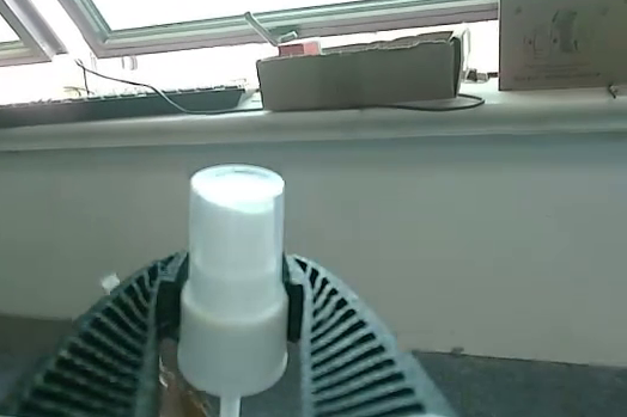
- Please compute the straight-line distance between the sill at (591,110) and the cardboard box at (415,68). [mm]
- Roughly 137 millimetres.
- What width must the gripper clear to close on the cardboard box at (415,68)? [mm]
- Roughly 52 millimetres.
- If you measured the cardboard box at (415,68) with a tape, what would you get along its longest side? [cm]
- Roughly 17.6 centimetres.
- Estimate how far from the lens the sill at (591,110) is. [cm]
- Roughly 42.3 centimetres.
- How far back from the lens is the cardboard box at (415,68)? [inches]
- Roughly 17.7 inches.
